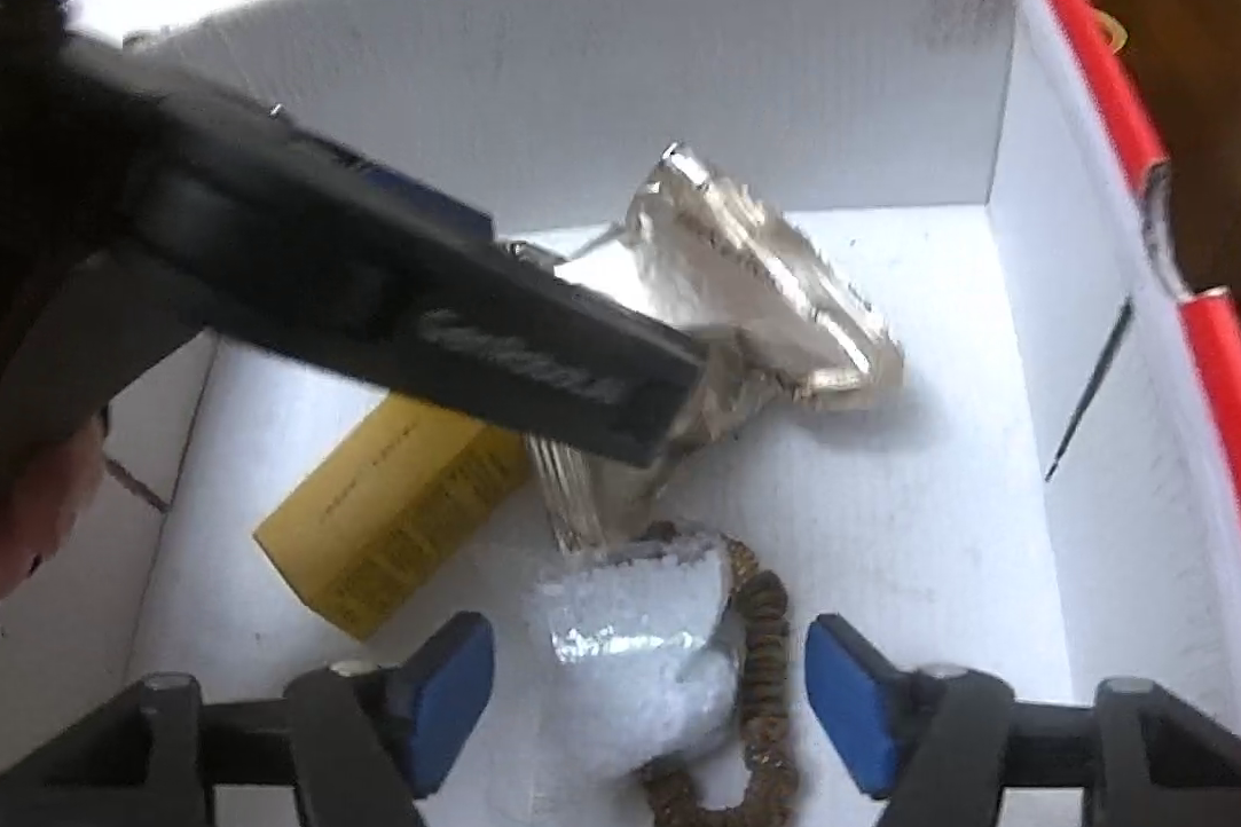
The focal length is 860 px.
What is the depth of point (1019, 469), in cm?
21.3
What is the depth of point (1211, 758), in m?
0.07
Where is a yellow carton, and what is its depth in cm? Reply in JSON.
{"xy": [399, 525], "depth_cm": 20.2}
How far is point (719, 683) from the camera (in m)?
0.17
